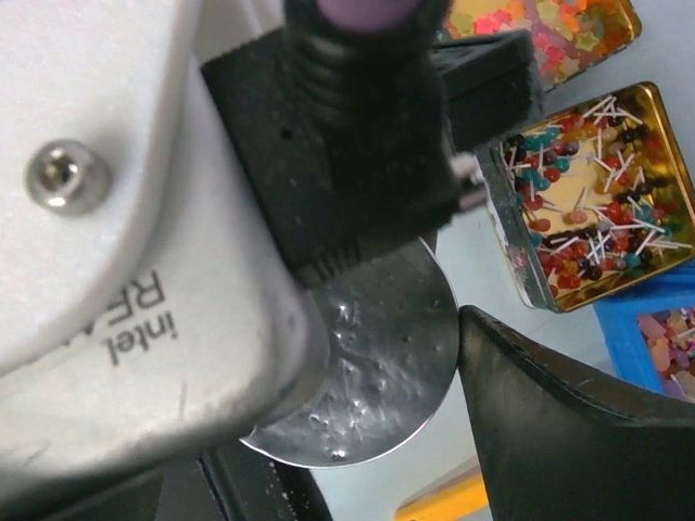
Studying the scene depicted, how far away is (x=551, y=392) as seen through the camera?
85 millimetres

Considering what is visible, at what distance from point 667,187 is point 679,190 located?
1.3 cm

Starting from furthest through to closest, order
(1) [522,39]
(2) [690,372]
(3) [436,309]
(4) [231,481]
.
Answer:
(2) [690,372], (4) [231,481], (3) [436,309], (1) [522,39]

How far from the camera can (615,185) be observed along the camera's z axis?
47.7cm

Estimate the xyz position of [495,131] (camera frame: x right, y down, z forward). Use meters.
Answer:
(0.029, -0.025, 0.093)

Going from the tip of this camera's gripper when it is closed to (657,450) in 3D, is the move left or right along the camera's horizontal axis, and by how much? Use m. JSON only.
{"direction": "right", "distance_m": 0.046}

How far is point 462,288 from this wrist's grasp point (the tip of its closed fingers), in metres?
0.340

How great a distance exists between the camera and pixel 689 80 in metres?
0.506

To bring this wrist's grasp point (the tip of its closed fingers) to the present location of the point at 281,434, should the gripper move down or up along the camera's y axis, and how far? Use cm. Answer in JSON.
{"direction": "down", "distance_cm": 3.4}

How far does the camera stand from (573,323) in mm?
483

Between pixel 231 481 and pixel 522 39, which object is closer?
pixel 522 39

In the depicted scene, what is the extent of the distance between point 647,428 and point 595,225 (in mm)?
468

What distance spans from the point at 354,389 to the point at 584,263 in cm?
40.6

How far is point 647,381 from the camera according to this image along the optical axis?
438mm

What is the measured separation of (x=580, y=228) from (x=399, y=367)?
412 mm

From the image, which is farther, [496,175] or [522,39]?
[496,175]

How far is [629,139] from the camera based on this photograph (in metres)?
0.478

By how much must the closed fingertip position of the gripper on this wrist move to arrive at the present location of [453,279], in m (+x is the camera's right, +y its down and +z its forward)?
(0.112, 0.001, 0.316)

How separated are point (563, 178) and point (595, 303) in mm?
126

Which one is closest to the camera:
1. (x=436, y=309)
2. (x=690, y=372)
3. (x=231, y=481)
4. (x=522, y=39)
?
(x=522, y=39)

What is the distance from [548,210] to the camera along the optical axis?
0.474 metres

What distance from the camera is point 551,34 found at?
46.7 centimetres

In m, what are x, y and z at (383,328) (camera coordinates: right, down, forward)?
(0.010, 0.020, 0.136)

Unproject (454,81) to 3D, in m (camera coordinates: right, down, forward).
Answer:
(0.020, -0.033, 0.087)

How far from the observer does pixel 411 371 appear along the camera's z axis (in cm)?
13.6

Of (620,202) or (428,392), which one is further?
(620,202)
